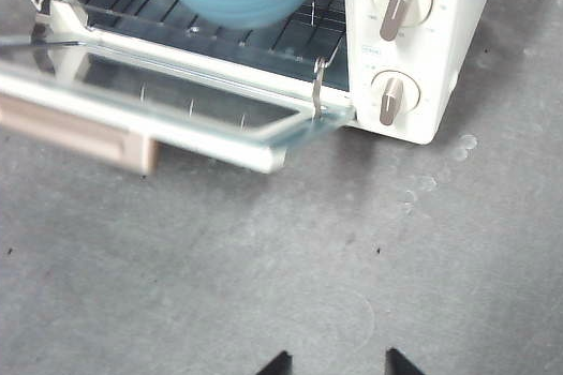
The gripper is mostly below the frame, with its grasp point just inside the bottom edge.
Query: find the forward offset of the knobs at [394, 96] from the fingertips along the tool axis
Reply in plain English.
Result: Something like 24.7 centimetres.
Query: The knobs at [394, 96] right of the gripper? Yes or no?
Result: yes
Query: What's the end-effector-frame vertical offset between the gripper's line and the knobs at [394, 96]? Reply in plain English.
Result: About 5.0 centimetres up.
